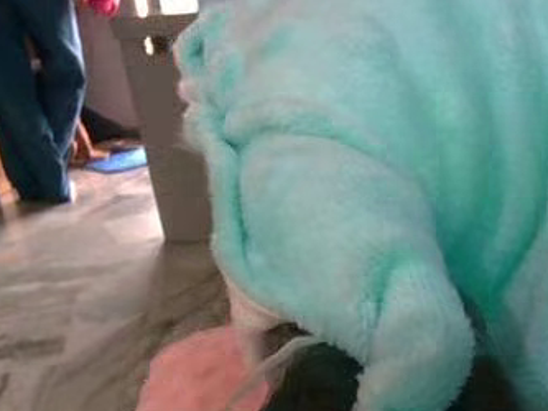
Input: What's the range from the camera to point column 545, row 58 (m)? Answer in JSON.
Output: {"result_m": 0.113}
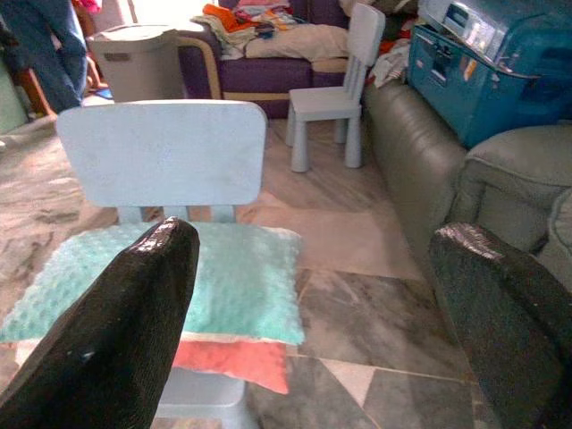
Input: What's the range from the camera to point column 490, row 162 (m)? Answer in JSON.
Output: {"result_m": 0.666}
